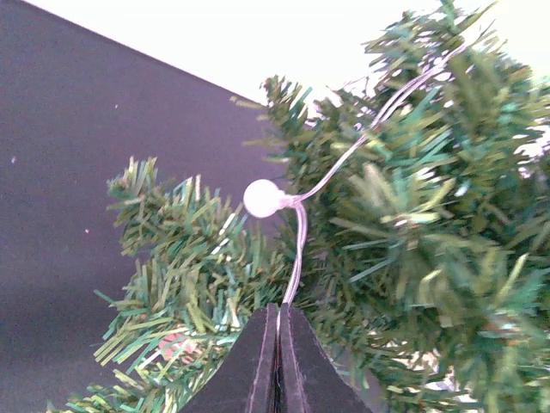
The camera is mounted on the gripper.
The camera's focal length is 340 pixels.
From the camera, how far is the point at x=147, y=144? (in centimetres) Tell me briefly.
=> In camera coordinates, the point at x=147, y=144 has a depth of 38.5 centimetres.
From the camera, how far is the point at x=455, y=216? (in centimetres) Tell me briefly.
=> In camera coordinates, the point at x=455, y=216 has a depth of 14.6 centimetres.
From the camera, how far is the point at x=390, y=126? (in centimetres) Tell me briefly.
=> In camera coordinates, the point at x=390, y=126 has a depth of 12.0 centimetres.
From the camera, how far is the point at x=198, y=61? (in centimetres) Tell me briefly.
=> In camera coordinates, the point at x=198, y=61 has a depth of 51.4 centimetres.
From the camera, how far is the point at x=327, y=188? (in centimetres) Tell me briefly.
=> In camera coordinates, the point at x=327, y=188 has a depth of 16.4 centimetres.
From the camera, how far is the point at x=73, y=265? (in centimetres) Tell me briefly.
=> In camera coordinates, the point at x=73, y=265 has a depth of 27.6 centimetres.
